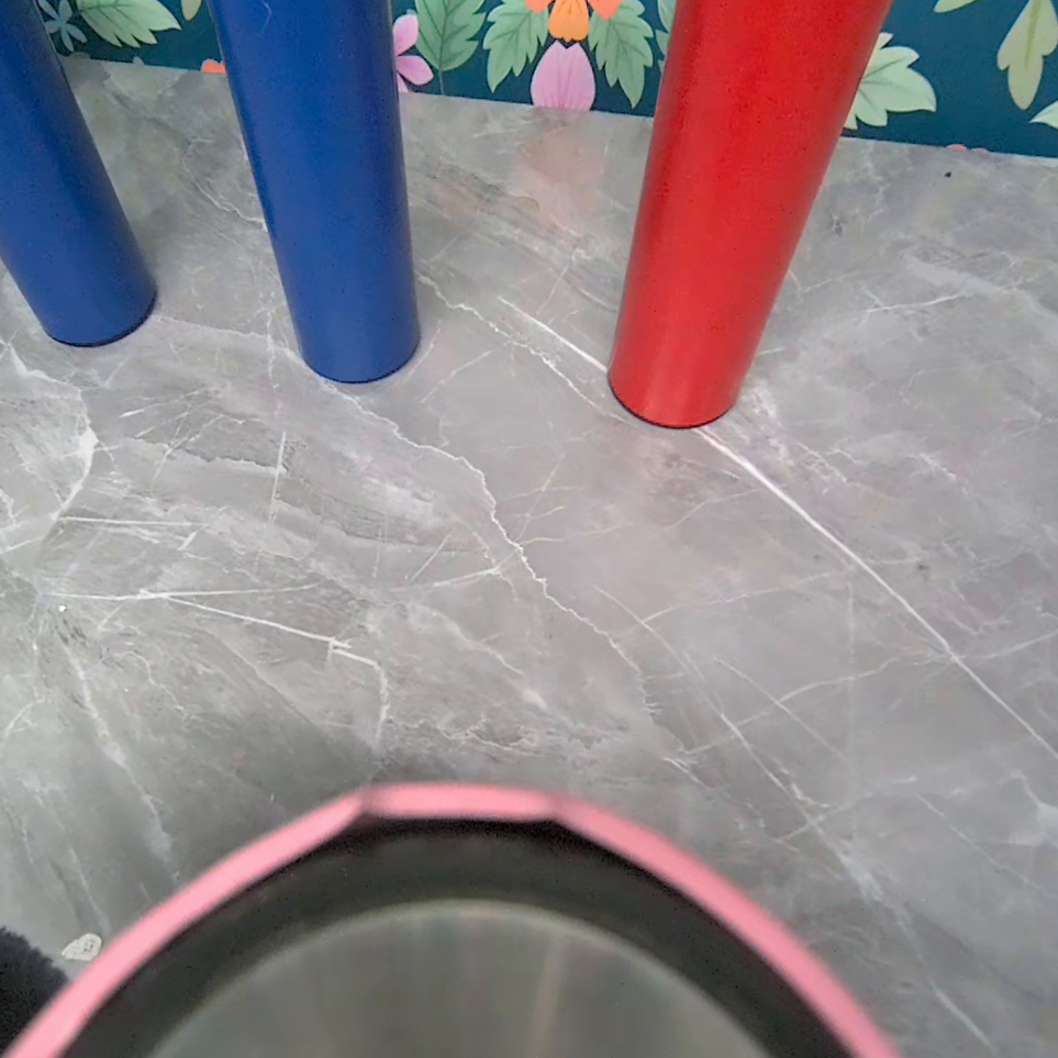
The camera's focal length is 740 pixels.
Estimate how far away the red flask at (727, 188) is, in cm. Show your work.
Physical size: about 5.8 cm
Opposite edges: (647, 160), (808, 218)
Apparent size = sqrt((808 - 647)^2 + (218 - 160)^2) = 171 px
Depth = focal length * physical size / apparent size = 740 * 5.8 / 171 = 25.1 cm
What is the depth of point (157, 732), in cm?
29.8
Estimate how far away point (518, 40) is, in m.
0.48
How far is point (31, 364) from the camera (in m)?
0.40
